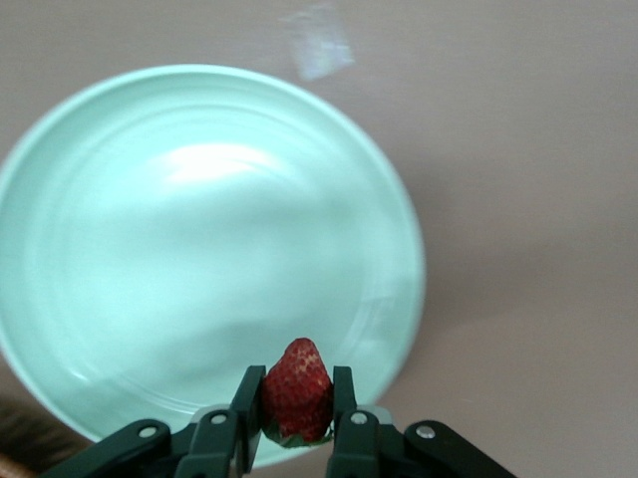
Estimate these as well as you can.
Prompt: To put the plate near x=200, y=218 at the image centre by turning the camera, should the camera turn left or right? Return JSON.
Response: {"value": "left"}

Prompt: If this photo were cropped to just its right half, would most of the plate near x=200, y=218 survive the crop? Return JSON.
Response: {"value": "no"}

